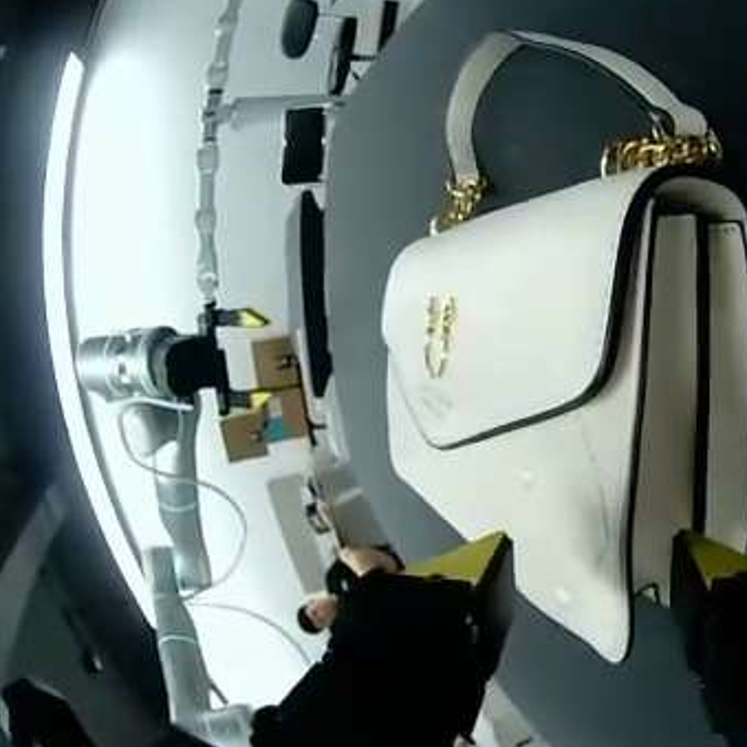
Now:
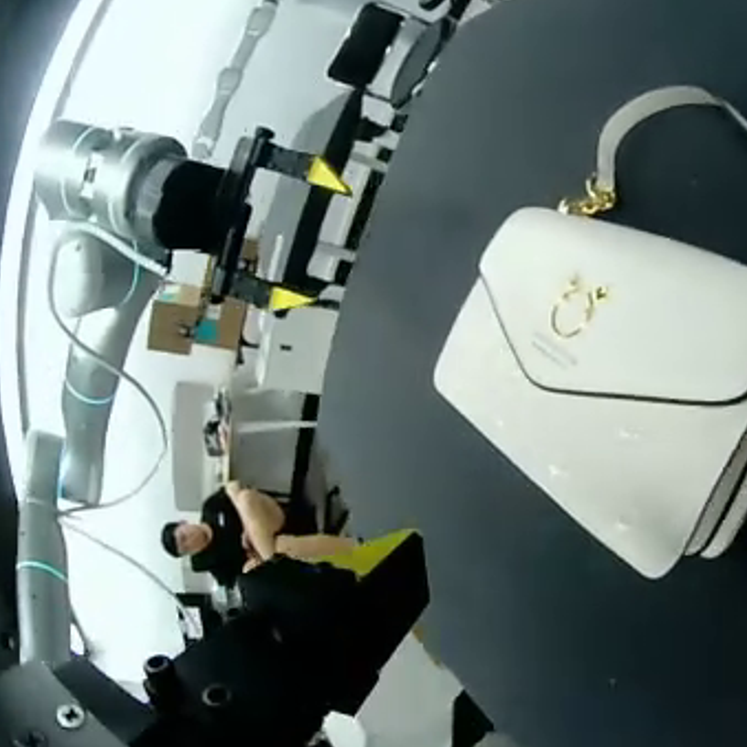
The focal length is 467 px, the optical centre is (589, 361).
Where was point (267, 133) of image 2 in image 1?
[209, 306]
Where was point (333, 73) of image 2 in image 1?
[287, 179]
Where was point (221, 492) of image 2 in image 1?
[337, 561]
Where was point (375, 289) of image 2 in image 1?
[341, 359]
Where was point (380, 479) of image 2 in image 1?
[378, 490]
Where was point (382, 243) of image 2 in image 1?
[335, 324]
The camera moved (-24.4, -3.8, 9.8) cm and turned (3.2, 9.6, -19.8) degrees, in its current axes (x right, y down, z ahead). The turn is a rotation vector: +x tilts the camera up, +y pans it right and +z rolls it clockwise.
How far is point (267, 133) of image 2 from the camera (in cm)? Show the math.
In image 1: (209, 306)
Lens distortion: too large to triangulate
Depth by eye ≈ 26.4 cm
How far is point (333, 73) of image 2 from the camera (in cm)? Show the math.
In image 1: (287, 179)
Lens distortion: too large to triangulate
Depth by eye ≈ 118.1 cm
